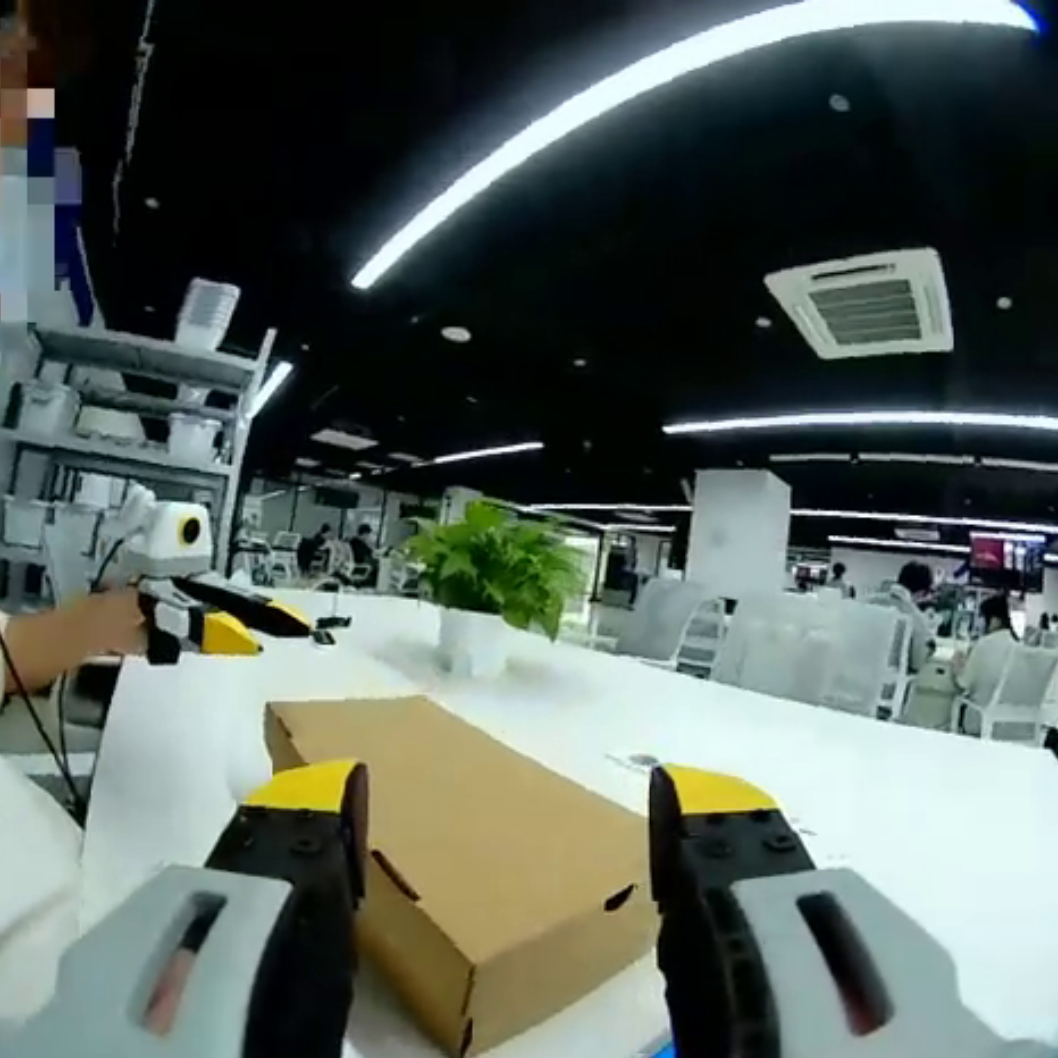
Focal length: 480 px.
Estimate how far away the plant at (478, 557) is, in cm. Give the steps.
True span ≈ 34.4 cm
Edges: (414, 538), (579, 589)
Span in the image = √((579 − 414)² + (589 − 538)²) = 173 px
Depth = focal length × true span ÷ span in the image = 480 × 34.4 ÷ 173 = 95.4 cm
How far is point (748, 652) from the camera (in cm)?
106.2
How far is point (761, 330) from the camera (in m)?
2.413
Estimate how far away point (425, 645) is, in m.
1.143
